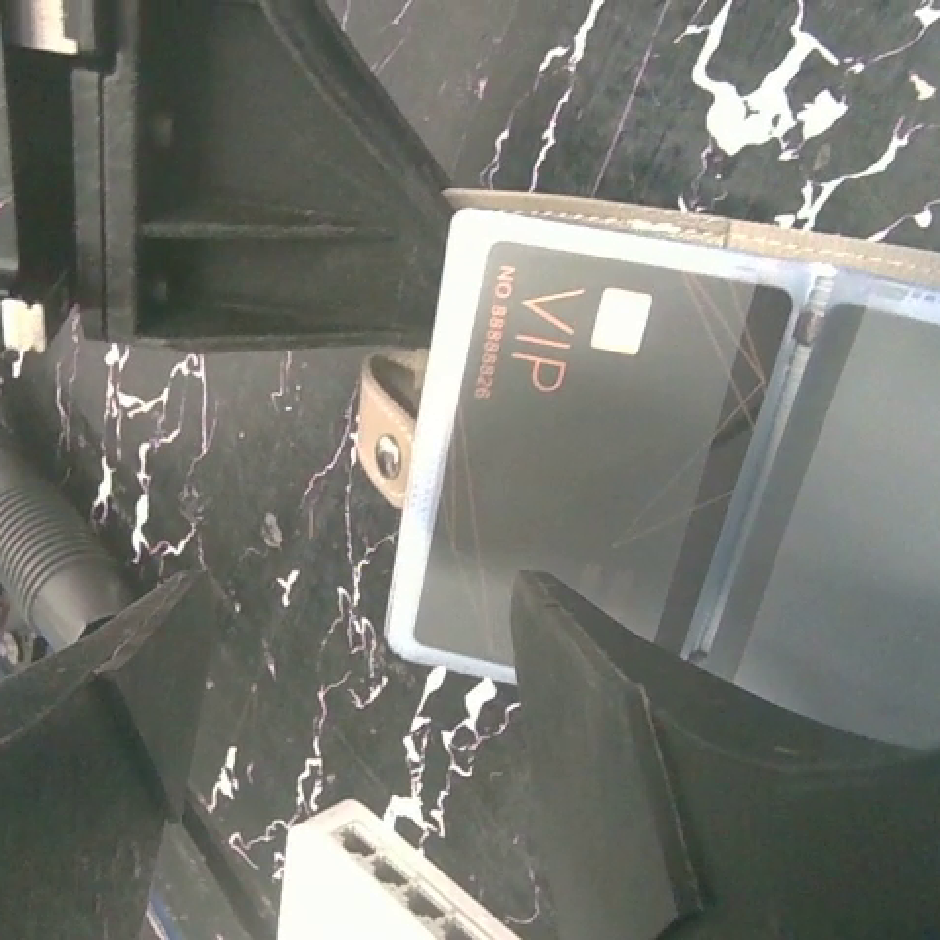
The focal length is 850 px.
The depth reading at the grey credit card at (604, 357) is 156 mm.
